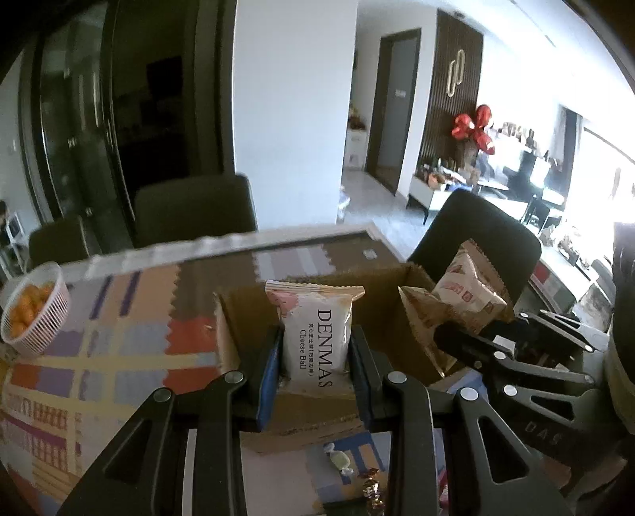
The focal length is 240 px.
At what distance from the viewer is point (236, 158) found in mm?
1122

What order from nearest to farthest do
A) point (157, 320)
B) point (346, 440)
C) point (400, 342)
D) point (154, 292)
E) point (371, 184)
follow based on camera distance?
point (346, 440) < point (400, 342) < point (157, 320) < point (154, 292) < point (371, 184)

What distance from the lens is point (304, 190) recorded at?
4.442 ft

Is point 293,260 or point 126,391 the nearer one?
point 126,391

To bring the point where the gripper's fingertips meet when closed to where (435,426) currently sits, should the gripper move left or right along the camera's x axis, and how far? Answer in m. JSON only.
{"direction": "right", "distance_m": 0.041}

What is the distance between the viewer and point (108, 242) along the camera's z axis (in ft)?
4.22

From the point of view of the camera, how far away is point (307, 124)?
1101 mm

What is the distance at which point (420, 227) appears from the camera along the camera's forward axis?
7.283 feet

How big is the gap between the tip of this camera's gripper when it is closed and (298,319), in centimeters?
2.9

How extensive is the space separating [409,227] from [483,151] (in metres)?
1.19

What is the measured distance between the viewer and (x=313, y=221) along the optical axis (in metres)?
1.51

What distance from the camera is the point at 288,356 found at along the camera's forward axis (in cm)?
10.0

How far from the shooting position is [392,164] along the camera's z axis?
3.00 metres

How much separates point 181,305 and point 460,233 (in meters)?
0.78

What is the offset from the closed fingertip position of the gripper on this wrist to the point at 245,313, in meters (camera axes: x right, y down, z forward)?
(-0.076, 0.013, 0.127)

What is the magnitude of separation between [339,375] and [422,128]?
260.4 centimetres

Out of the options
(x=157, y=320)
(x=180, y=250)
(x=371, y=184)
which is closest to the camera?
(x=157, y=320)

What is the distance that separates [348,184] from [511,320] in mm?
2994

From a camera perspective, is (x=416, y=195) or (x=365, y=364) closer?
(x=365, y=364)

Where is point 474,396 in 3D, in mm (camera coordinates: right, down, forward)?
(53, 42, 61)

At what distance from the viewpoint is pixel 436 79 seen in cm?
156.7

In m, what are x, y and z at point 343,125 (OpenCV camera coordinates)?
(0.156, -0.781, 1.149)

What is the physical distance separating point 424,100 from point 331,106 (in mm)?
1487

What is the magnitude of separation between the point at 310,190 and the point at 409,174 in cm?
154.8

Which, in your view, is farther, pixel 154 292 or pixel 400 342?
pixel 154 292

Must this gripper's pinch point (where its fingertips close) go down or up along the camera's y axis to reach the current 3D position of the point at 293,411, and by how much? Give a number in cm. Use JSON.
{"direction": "down", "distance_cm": 14.5}

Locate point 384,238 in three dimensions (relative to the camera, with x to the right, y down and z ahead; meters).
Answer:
(0.181, -0.082, 0.610)
